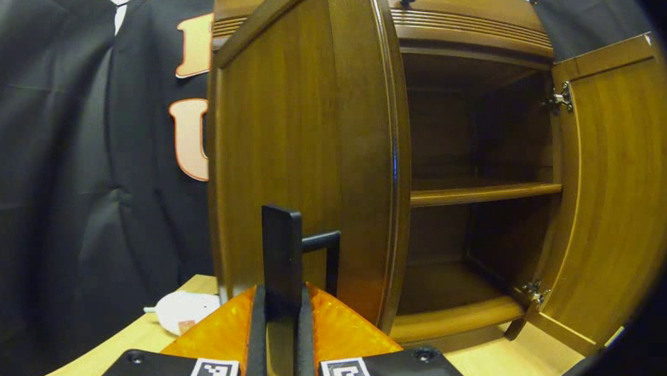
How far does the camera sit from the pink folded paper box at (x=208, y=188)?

Pink folded paper box not visible

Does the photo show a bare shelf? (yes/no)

Yes

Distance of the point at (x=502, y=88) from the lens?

Around 50.8 cm

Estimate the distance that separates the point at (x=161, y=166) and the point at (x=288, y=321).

Around 97.5 cm

